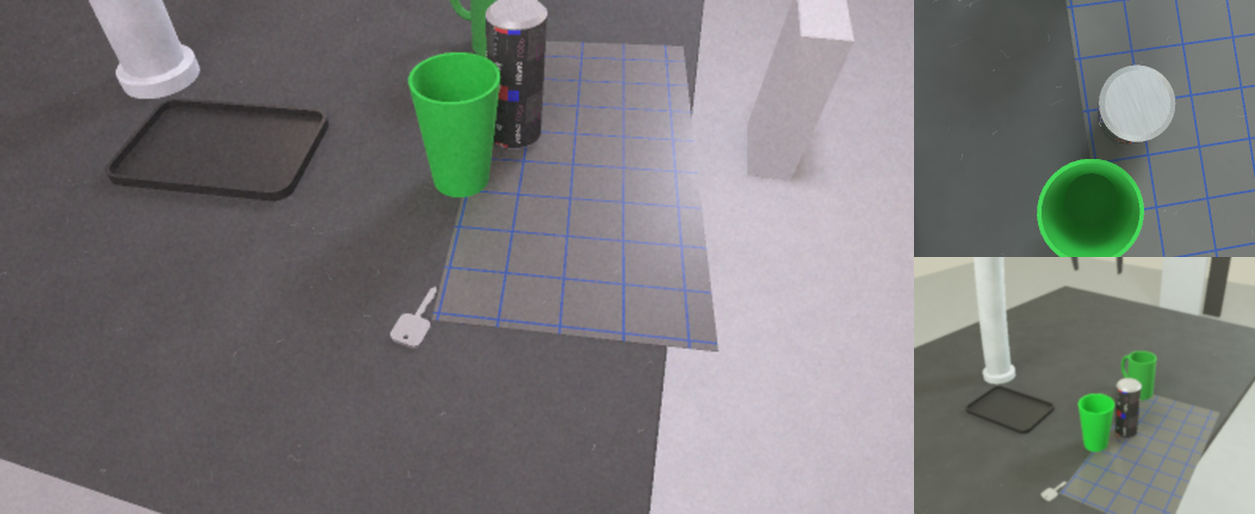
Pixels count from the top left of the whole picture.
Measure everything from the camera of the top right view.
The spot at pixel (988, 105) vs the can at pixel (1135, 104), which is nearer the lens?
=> The can at pixel (1135, 104)
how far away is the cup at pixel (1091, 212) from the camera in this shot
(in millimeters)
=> 544 mm
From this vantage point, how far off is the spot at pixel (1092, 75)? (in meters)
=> 0.552 m
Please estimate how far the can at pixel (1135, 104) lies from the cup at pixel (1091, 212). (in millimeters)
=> 158 mm
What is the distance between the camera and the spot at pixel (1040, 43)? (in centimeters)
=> 55.5 cm
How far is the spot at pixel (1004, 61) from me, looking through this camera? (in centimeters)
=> 55.5 cm
